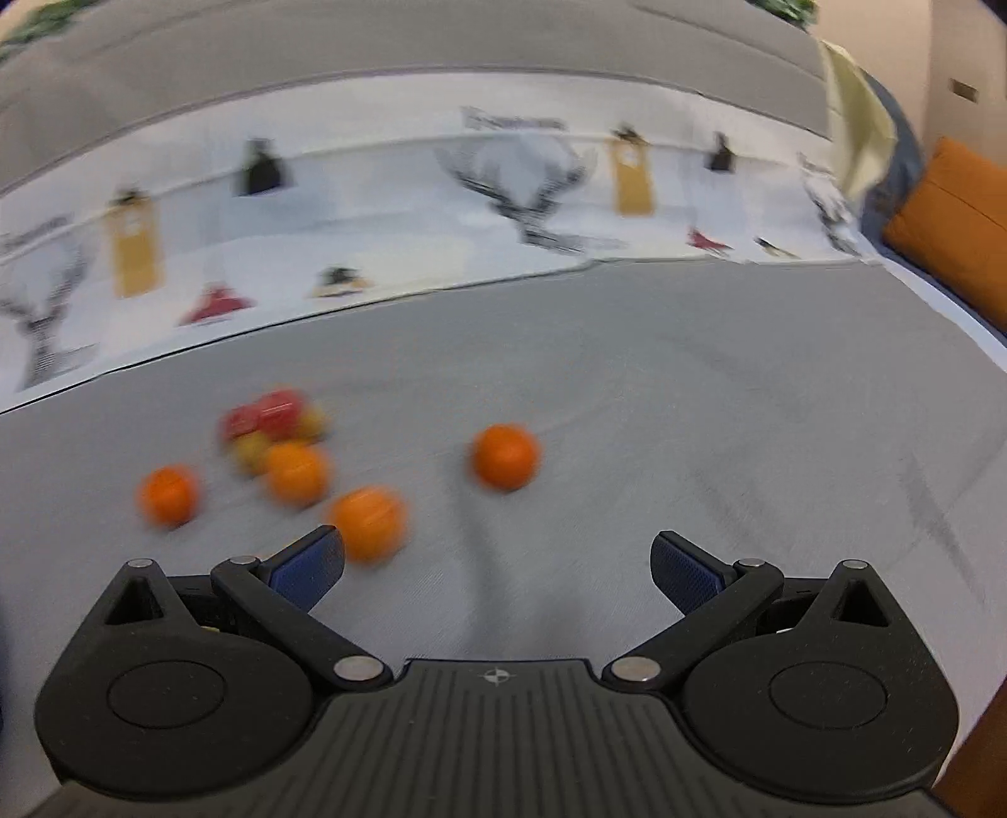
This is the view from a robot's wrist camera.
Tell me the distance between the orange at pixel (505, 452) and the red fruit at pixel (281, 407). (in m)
It's about 0.139 meters.

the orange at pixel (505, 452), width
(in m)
I'd say 0.036 meters.

